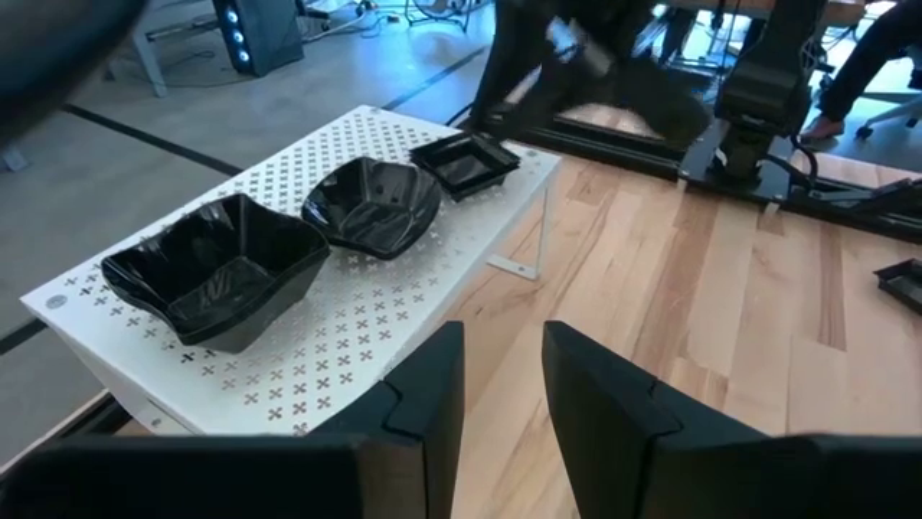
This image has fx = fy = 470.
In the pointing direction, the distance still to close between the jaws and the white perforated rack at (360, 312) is 14cm.
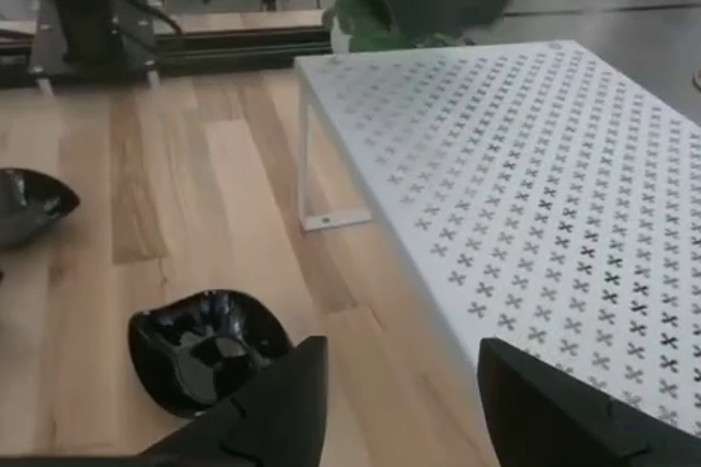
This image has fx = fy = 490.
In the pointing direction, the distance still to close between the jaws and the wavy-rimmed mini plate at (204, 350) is 17cm.
